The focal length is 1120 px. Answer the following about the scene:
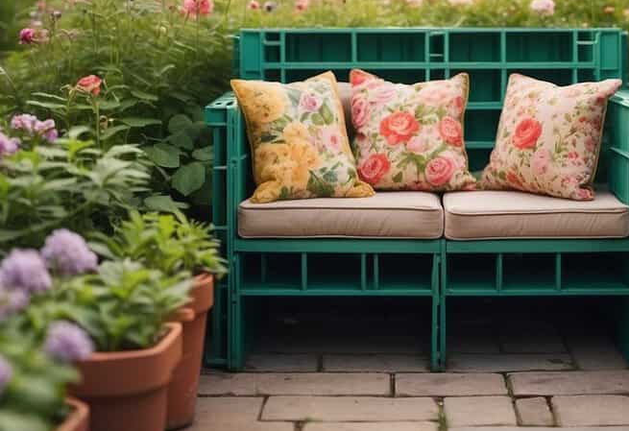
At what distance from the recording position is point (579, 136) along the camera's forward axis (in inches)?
150

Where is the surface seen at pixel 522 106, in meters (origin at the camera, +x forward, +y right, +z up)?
(3.99, 0.75, 0.39)

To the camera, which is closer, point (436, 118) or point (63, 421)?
point (63, 421)

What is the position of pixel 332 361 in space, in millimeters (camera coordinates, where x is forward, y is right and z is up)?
(3901, 64, -500)

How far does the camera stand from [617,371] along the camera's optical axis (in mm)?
3744

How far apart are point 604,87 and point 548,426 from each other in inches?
49.5

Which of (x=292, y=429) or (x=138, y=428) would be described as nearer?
(x=138, y=428)

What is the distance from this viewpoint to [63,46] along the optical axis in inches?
173

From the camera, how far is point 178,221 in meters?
3.73

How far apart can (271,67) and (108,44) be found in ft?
2.10

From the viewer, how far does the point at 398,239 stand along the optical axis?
147 inches

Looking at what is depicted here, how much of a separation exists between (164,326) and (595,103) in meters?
1.79

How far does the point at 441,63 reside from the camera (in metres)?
4.39

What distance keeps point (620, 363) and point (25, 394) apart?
236 centimetres

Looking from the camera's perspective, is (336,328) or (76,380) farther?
(336,328)

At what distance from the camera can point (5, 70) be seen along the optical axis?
4.34 m

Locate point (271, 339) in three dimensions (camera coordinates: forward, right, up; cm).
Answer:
(420, -16, -46)

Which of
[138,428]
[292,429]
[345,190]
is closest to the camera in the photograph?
[138,428]

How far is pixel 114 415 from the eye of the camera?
8.83ft

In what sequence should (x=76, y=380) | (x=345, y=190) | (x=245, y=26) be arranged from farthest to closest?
1. (x=245, y=26)
2. (x=345, y=190)
3. (x=76, y=380)

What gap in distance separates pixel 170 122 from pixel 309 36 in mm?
753

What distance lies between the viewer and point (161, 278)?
2.98 metres

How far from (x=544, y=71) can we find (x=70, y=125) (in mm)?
1878
